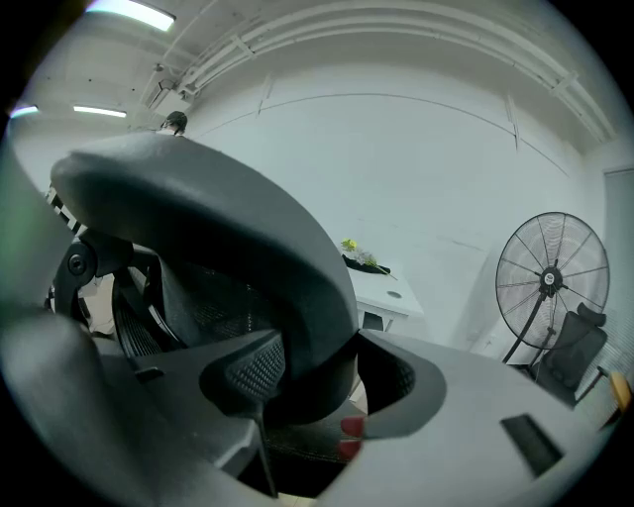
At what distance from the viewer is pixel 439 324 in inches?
40.22

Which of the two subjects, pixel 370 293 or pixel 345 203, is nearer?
pixel 370 293

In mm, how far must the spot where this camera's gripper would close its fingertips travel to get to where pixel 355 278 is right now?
729

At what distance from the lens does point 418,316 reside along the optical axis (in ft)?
1.736

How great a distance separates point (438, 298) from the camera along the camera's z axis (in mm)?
999

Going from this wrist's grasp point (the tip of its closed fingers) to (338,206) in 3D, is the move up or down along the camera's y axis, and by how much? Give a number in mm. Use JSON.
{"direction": "up", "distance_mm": 447}

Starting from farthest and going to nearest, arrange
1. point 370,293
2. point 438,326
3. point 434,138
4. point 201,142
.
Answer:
point 201,142 → point 438,326 → point 434,138 → point 370,293

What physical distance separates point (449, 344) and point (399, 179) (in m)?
1.482

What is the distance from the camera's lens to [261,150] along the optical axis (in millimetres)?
1329

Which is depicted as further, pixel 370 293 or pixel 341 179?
pixel 341 179

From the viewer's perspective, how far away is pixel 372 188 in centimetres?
104.4

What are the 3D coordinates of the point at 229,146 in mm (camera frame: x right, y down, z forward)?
(-1113, -1374, 1479)

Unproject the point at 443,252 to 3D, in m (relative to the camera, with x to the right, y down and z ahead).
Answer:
(0.919, -0.032, 0.937)

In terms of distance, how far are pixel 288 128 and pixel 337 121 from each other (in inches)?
18.90

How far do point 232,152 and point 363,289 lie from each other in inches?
80.71

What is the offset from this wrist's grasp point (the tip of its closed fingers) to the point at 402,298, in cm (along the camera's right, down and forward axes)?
(39.7, 14.3, 53.4)

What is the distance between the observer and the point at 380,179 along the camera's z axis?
101.2cm

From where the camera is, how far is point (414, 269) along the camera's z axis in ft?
3.401

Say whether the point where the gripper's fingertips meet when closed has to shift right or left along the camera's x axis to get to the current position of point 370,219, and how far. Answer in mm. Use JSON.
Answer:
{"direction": "right", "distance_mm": 399}

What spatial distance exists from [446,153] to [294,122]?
52.60 inches

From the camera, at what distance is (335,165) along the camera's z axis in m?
1.110

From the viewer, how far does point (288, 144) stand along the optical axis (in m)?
1.216

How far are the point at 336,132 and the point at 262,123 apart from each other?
89.4 cm

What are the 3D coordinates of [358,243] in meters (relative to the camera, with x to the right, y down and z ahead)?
(0.305, -0.102, 1.152)

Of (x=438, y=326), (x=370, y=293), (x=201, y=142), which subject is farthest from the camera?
(x=201, y=142)

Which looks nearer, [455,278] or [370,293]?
[370,293]

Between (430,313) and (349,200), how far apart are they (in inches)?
44.52
